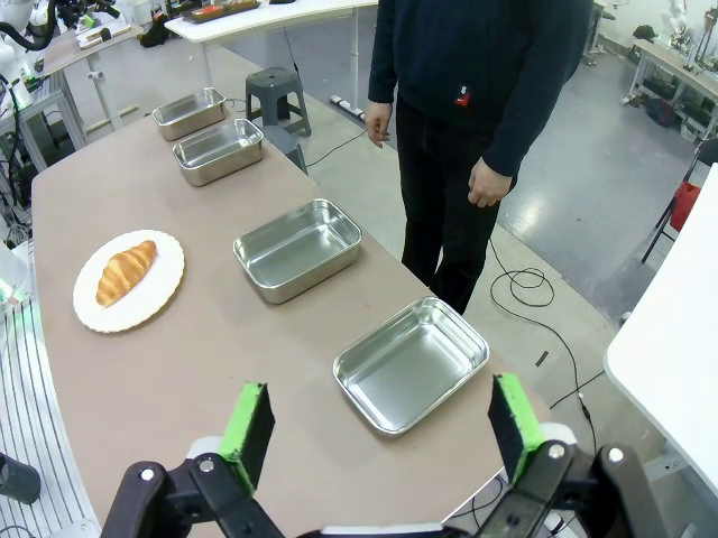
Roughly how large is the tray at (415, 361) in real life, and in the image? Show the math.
Actual size ≈ 18.4 cm
Edge pixels: (357, 406), (463, 319)
Size in pixels = √((463 - 357)² + (406 - 319)²) = 137 px
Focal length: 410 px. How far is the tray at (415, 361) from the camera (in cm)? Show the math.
Distance from the camera = focal length × actual size / size in pixels = 410 × 18.4 / 137 = 55.1 cm
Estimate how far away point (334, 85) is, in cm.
299.9
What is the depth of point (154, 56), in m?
3.573
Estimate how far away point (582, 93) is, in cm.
310.9
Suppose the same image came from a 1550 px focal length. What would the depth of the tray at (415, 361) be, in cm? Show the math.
Distance from the camera = focal length × actual size / size in pixels = 1550 × 18.4 / 137 = 208.2 cm
